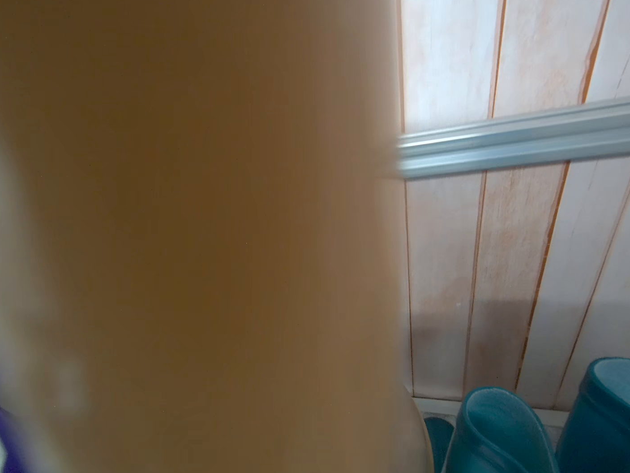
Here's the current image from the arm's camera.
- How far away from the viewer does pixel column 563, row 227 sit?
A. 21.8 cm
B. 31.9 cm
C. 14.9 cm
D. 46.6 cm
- B
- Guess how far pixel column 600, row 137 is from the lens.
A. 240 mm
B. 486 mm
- A
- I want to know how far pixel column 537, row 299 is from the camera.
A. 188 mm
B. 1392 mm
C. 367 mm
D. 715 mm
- C
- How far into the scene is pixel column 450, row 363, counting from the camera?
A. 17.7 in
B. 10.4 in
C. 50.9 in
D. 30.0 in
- A
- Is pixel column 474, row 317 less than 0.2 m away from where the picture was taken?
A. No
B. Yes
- A
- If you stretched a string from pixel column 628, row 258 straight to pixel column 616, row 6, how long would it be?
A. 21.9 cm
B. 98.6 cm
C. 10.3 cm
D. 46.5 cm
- A
